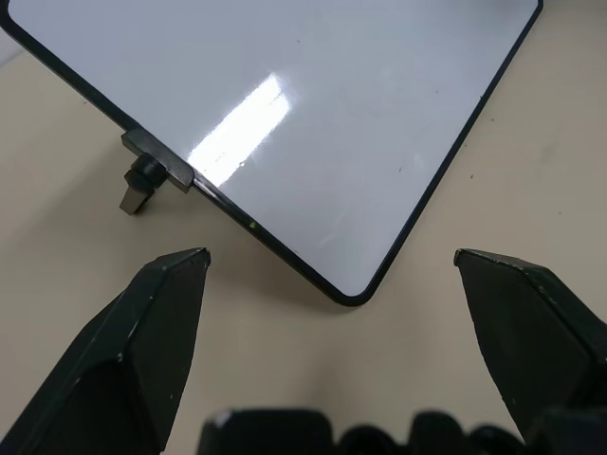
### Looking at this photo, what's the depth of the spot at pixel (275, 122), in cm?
15.7 centimetres

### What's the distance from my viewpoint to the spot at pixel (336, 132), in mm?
168 millimetres

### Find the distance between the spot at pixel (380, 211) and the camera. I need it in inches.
6.7 inches

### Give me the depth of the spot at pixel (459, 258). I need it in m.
0.104 metres

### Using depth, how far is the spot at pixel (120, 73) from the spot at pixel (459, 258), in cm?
13.2 centimetres

